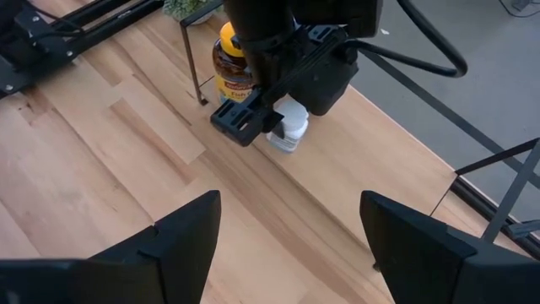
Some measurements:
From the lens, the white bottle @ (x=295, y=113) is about 359mm away.
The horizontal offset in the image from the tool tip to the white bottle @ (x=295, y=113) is 24mm to the right.
